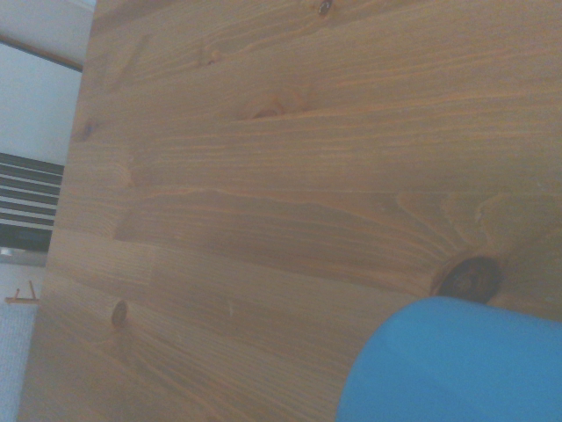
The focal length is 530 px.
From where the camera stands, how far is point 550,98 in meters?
0.205

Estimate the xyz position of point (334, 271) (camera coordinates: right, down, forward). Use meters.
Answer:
(0.028, 0.028, 0.271)

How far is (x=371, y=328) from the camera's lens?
247mm

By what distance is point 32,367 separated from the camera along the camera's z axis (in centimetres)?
55.7

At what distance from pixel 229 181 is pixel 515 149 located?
189 mm

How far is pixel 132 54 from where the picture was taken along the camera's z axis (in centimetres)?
50.6

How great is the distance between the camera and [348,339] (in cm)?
25.7

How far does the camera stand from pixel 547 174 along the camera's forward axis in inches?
7.90

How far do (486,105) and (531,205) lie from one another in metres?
0.048

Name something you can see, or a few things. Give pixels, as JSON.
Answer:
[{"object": "blue mug", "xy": [457, 364]}]

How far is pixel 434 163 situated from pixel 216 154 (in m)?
0.174

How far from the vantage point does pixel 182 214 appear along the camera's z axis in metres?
0.390

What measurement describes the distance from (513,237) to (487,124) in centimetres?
4.9

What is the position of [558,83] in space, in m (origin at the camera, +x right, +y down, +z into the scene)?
(0.106, -0.051, 0.203)

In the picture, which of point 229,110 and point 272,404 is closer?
point 272,404

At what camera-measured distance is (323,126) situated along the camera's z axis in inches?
11.60

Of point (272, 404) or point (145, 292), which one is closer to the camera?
point (272, 404)
